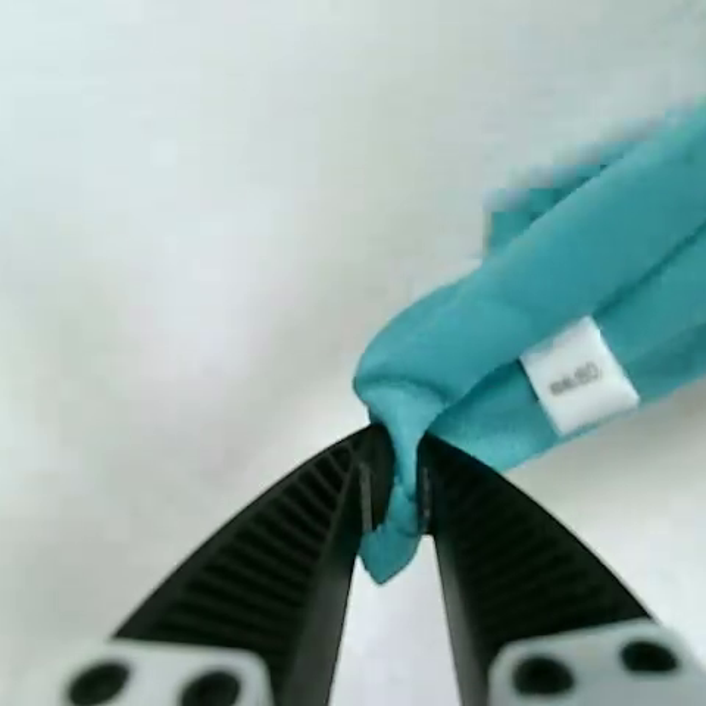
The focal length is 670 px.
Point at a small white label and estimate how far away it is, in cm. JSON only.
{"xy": [580, 383], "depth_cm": 14.8}
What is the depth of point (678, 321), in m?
0.15
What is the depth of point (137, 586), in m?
0.24
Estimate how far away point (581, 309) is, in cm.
14.2
